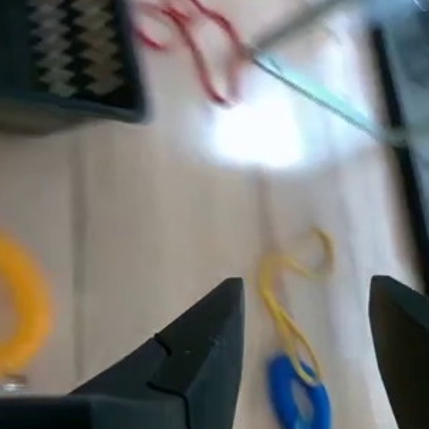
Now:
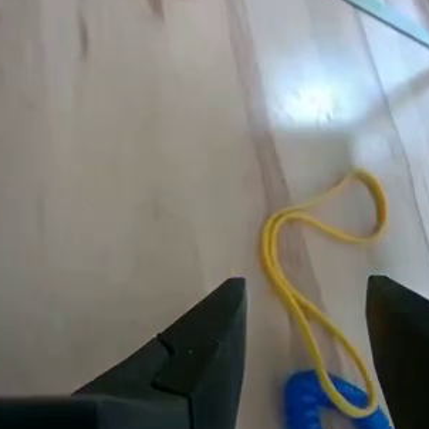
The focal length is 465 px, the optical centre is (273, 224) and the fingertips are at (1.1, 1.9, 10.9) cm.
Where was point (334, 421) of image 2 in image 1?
[298, 388]
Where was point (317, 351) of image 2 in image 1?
[291, 345]
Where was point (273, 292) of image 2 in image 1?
[266, 306]
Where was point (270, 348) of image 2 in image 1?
[260, 343]
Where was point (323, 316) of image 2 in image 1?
[293, 323]
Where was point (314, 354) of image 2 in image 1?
[289, 346]
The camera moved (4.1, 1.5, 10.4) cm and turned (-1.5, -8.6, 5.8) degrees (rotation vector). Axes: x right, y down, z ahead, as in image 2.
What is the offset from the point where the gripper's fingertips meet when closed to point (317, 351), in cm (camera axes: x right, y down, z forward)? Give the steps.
Match in image 1: (291, 345)
Lens distortion: small
With the camera's turn undone = (291, 345) rotated by (1.5, 8.6, -5.8) degrees = (373, 328)
Disparity in x = 373 − 317 = 56 px
Pixels from centre = 373 − 273 = 100 px
Depth = (focal length × move right − pixels from centre × move ahead) / disparity = (465 × 4.1 − 100 × 10.4) / 56 = (1906.5 − 1040) / 56 = 866.5 / 56 = 15.5 cm
Right of the camera = (x − centre x) × depth / focal length = (317 − 273) × 15.5 / 465 = 1.5 cm
Down from the camera = (y − centre y) × depth / focal length = (351 − 224) × 15.5 / 465 = 4.2 cm
From the fingertips = (right, down, depth) − fingertips = (1.5, 4.2, 15.5) − (1.1, 1.9, 10.9) = (0.4, 2.3, 4.6) cm
If I closed now, would that point be between the fingertips? no
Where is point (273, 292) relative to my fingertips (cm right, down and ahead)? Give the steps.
Match in image 1: (266, 306)
Lens distortion: small
With the camera's turn undone = (266, 306) rotated by (1.5, 8.6, -5.8) degrees = (344, 291)
Disparity in x = 344 − 273 = 71 px
Pixels from centre = 344 − 273 = 71 px
Depth = (focal length × move right − pixels from centre × move ahead) / disparity = (465 × 4.1 − 71 × 10.4) / 71 = (1906.5 − 738.4) / 71 = 1168.1 / 71 = 16.5 cm
Right of the camera = (x − centre x) × depth / focal length = (273 − 273) × 16.5 / 465 = 0.0 cm
Down from the camera = (y − centre y) × depth / focal length = (292 − 224) × 16.5 / 465 = 2.4 cm
From the fingertips = (right, down, depth) − fingertips = (0.0, 2.4, 16.5) − (1.1, 1.9, 10.9) = (-1.1, 0.5, 5.6) cm
If I closed now, would that point be between the fingertips? no
